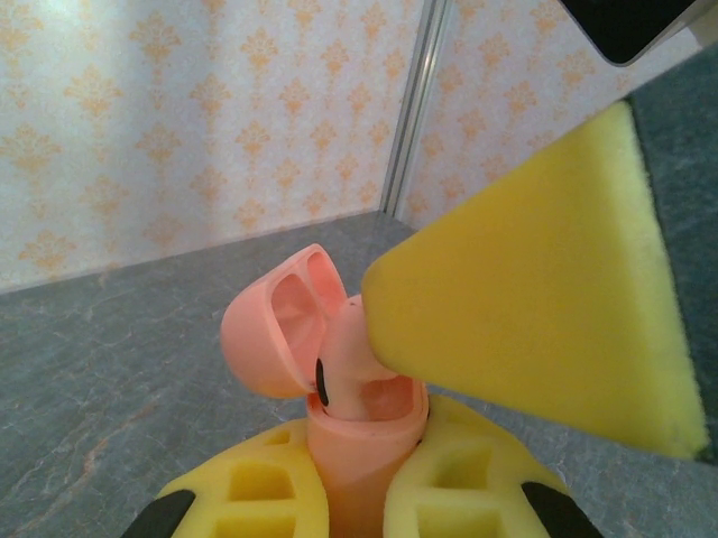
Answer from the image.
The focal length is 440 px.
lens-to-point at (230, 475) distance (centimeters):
6.7
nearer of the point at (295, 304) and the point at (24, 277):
point at (295, 304)
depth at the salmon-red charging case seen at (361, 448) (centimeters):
6.8
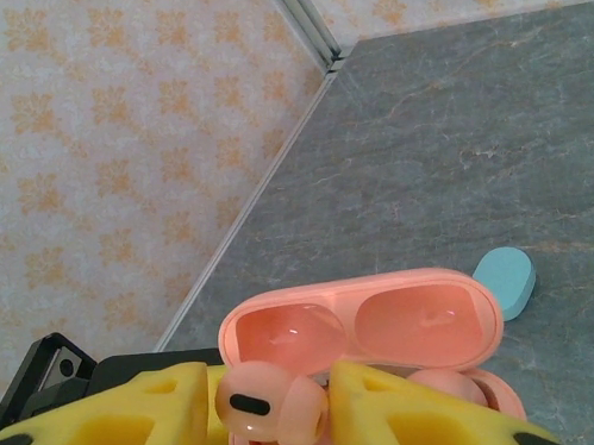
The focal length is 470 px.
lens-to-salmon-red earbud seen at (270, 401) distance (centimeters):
9.3
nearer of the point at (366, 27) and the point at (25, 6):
point at (25, 6)
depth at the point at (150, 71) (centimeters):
61.6
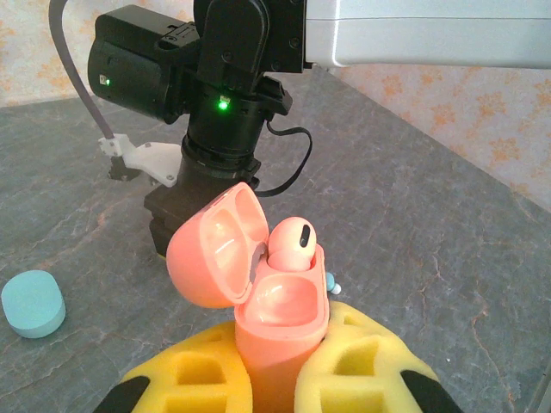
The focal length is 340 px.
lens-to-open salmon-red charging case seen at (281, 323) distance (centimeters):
7.7
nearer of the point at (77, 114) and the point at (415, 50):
point at (415, 50)
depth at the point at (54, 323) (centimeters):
28.5
